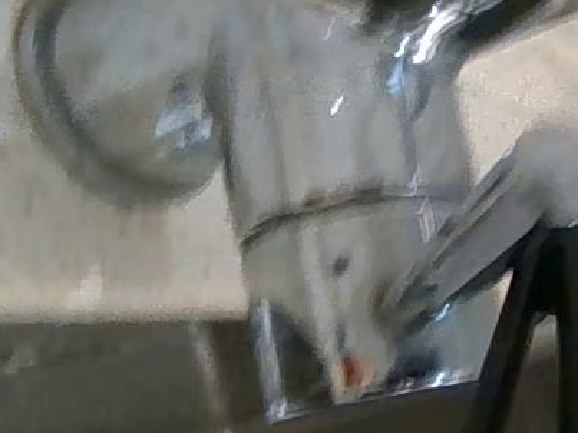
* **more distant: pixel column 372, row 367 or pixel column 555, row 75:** pixel column 555, row 75
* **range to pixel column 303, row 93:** 6.8 inches
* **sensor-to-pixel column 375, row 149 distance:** 6.7 inches
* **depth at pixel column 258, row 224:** 6.8 inches
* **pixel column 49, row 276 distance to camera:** 7.6 inches
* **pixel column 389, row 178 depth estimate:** 6.6 inches
